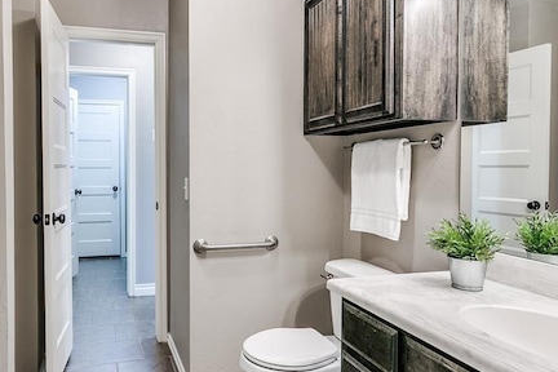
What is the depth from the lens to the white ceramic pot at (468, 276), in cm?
155.1
